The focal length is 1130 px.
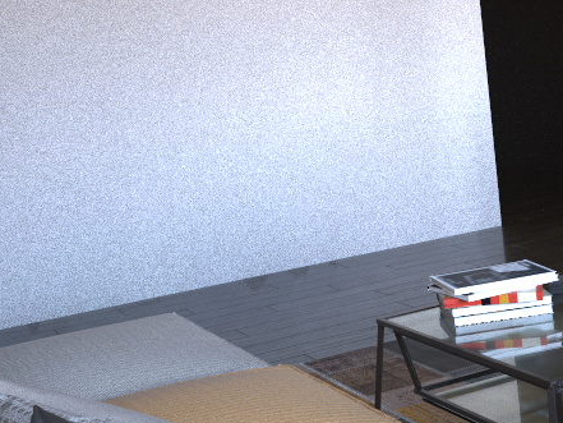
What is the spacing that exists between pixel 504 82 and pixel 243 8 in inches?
144

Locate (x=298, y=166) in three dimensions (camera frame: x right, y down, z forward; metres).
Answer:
(0.09, -0.23, 5.89)

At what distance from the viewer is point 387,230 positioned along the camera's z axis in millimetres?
6109

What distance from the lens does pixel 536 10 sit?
27.1ft

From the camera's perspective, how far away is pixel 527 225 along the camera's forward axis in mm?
6267

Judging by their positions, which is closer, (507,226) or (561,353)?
(561,353)

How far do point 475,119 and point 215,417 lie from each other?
4.29 m

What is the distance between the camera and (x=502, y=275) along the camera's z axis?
9.09 ft

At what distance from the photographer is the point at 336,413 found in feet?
7.42

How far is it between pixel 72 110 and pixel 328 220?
1442 mm

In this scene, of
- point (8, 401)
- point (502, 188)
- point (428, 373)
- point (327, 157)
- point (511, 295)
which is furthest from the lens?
point (502, 188)

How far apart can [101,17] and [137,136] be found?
58 cm

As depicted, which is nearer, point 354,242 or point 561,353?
point 561,353

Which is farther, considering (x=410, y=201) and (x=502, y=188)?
(x=502, y=188)

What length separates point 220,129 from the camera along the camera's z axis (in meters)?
5.71

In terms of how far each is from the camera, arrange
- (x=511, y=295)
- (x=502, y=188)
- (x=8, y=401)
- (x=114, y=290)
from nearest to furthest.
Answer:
(x=8, y=401) < (x=511, y=295) < (x=114, y=290) < (x=502, y=188)

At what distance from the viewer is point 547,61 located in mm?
8249

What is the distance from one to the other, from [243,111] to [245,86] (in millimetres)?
128

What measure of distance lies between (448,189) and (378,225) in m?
0.47

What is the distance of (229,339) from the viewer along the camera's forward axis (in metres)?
4.60

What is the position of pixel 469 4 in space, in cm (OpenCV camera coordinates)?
(103, -113, 619)

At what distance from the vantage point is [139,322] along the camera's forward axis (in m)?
3.40

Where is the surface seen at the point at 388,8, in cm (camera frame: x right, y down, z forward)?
(57, -107, 601)
